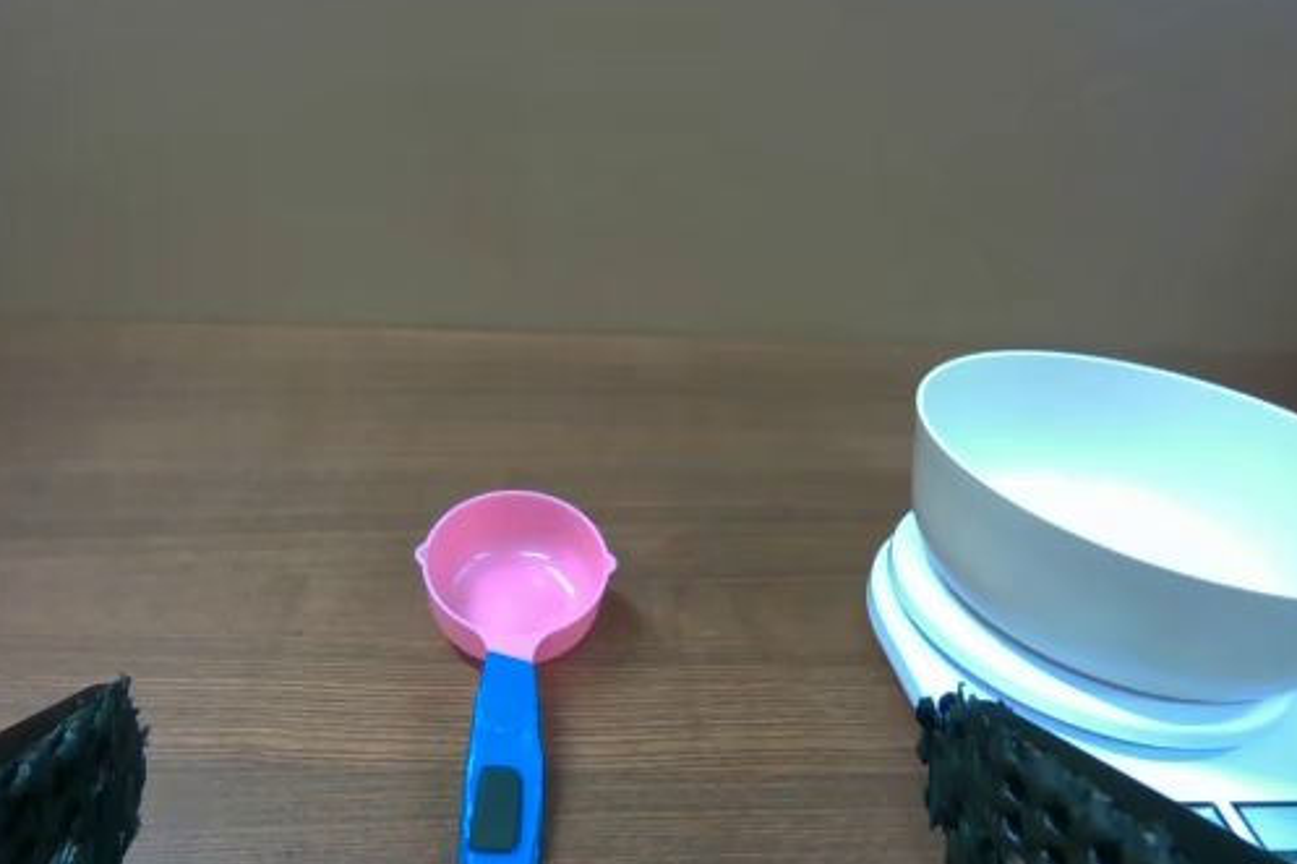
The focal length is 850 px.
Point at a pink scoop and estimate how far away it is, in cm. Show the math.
Pixel: (515, 557)
Edges: (452, 512), (579, 639)
Span in the image = sqrt((579 - 452)^2 + (639 - 512)^2) = 180 px
Real span ≈ 7.5 cm
Distance from the camera = focal length * real span / span in the image = 850 * 7.5 / 180 = 35.4 cm
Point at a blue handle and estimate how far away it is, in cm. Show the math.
Pixel: (504, 758)
Edges: (464, 776), (542, 781)
Span in the image = sqrt((542 - 464)^2 + (781 - 776)^2) = 78 px
Real span ≈ 2.5 cm
Distance from the camera = focal length * real span / span in the image = 850 * 2.5 / 78 = 27.2 cm
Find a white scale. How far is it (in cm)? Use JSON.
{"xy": [1269, 763], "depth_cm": 28.2}
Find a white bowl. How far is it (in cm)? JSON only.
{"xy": [1154, 515], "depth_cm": 35.7}
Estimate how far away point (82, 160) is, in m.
0.553
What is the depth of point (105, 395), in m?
0.507
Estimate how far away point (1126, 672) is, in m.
0.268
